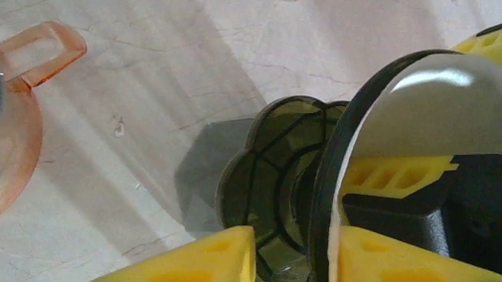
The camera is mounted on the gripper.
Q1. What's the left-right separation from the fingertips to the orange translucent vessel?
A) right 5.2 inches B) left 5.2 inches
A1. B) left 5.2 inches

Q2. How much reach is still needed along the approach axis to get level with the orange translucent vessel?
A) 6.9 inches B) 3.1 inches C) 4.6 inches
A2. C) 4.6 inches

